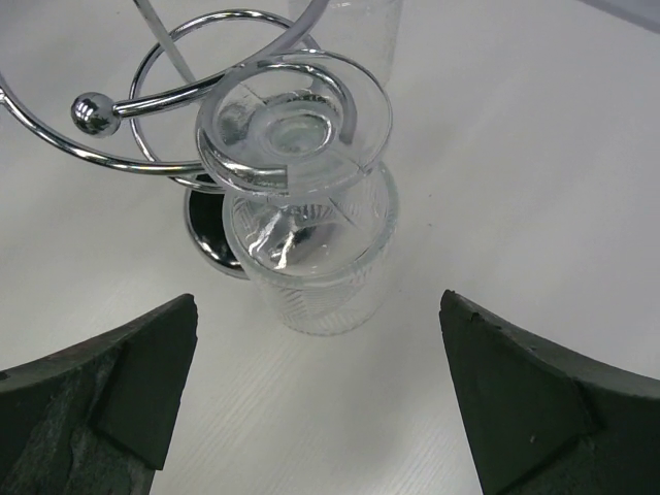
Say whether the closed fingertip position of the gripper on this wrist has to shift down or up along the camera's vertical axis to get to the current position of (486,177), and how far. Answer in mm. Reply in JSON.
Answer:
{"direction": "up", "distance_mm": 88}

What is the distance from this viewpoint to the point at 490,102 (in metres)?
0.398

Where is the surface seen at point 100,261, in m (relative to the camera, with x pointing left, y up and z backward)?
(0.218, -0.010, -0.381)

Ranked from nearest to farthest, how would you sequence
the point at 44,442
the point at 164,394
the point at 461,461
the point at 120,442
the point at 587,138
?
the point at 44,442
the point at 120,442
the point at 164,394
the point at 461,461
the point at 587,138

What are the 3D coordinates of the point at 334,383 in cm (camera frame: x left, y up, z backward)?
(-0.4, -10.8, -33.0)

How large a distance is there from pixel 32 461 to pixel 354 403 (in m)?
0.282

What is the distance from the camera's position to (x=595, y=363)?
85mm

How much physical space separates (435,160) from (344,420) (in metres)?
0.247

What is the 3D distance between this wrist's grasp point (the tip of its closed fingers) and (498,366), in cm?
6.7

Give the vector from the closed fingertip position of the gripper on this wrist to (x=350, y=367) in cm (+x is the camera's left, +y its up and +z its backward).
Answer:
(-2.0, -7.6, -18.4)

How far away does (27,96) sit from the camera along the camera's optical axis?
45.0cm

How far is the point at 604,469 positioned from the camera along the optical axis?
0.214 feet

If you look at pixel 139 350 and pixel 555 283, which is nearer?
pixel 139 350

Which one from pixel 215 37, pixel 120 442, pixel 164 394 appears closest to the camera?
pixel 120 442

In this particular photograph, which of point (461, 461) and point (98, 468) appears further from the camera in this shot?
point (461, 461)

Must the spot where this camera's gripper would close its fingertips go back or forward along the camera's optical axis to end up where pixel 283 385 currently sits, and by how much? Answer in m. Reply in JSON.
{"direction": "forward", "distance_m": 0.184}

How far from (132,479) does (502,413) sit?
0.093 metres

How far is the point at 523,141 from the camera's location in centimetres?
38.2

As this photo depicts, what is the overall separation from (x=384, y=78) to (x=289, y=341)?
28.2 cm

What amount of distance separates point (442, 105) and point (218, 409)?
13.82 inches

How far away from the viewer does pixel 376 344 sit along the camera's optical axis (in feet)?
1.105

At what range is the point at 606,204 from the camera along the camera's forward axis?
0.357 m

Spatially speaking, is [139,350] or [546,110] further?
[546,110]

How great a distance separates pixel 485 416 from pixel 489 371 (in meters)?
0.013

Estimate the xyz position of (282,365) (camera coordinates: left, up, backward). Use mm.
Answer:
(40, -96, -338)

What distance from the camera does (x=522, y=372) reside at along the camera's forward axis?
0.293 ft

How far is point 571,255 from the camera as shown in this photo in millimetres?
346
